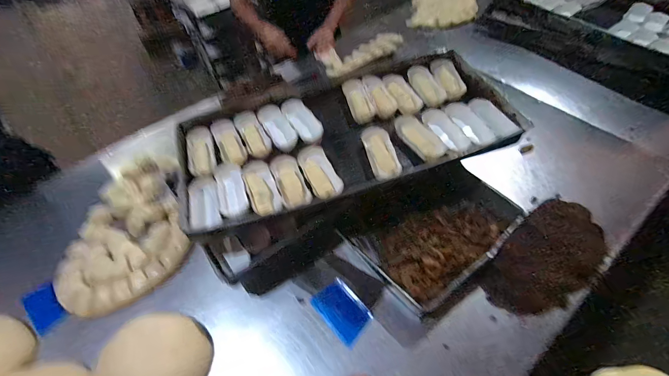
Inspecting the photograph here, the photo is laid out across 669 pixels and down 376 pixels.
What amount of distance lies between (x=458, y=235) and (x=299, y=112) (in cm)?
49.8

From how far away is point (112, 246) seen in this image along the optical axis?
2.512ft

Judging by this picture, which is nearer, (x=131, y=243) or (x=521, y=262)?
(x=521, y=262)

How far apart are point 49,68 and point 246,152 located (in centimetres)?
69.7

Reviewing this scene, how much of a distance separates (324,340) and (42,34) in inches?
45.39

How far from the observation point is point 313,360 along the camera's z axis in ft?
2.142

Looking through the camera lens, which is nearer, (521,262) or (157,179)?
(521,262)

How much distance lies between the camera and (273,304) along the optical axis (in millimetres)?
695

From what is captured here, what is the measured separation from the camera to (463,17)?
4.257ft

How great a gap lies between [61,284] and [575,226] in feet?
3.837

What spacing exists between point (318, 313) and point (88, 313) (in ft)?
1.626

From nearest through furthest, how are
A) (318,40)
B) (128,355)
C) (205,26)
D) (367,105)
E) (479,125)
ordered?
(128,355)
(479,125)
(367,105)
(318,40)
(205,26)

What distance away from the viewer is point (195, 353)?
0.642m

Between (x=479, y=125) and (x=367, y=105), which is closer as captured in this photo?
(x=479, y=125)

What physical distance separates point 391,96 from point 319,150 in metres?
0.268

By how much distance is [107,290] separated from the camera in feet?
2.304

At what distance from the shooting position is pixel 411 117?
2.623ft

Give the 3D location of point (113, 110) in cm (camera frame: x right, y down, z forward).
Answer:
(-78.0, -27.5, 111.1)

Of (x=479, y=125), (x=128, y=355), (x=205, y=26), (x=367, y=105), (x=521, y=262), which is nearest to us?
(x=128, y=355)

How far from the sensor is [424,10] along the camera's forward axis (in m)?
1.346

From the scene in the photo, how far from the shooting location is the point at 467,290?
26.75 inches

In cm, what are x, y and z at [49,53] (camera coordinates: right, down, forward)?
(-84.2, -39.9, 93.2)

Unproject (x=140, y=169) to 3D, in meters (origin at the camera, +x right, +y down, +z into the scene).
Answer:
(-0.559, -0.053, 0.909)
